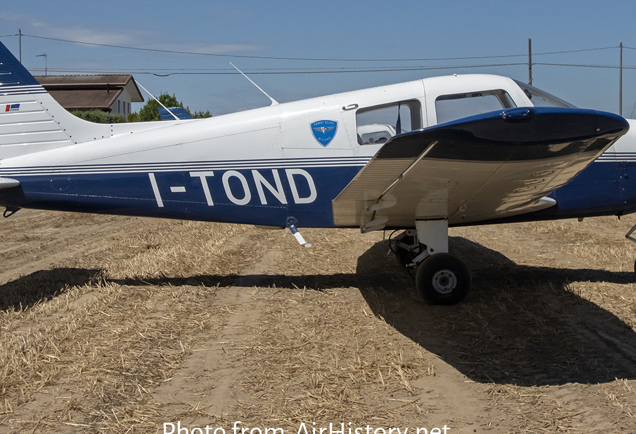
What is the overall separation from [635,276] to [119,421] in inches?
239

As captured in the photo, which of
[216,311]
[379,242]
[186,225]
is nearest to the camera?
[216,311]

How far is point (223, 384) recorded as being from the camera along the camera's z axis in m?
3.82

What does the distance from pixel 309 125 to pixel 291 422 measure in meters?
3.47

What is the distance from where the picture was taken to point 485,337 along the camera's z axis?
4707mm

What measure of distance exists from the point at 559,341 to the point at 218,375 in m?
2.71

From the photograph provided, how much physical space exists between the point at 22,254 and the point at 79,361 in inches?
213

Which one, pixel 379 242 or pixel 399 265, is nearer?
pixel 399 265

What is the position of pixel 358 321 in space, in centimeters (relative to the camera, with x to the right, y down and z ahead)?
(37, 96, 517)

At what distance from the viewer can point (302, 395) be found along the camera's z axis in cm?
362

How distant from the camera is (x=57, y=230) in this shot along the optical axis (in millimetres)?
11504

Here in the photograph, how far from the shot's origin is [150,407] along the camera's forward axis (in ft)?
11.3

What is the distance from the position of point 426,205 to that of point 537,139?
67.6 inches

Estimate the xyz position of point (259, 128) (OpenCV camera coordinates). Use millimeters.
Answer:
(-646, -982, 6012)

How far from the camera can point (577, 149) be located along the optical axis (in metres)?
3.91

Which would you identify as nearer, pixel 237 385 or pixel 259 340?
pixel 237 385

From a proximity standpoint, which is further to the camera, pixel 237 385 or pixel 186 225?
pixel 186 225

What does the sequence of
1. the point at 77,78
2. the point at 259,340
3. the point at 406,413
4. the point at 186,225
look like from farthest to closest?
the point at 77,78 > the point at 186,225 > the point at 259,340 > the point at 406,413

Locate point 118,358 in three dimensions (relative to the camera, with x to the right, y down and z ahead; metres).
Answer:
(-1.51, 1.07, 4.24)

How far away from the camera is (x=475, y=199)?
5.26 m

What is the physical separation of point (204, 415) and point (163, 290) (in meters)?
3.14

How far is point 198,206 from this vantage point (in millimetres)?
6160

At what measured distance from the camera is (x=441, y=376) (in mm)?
3961
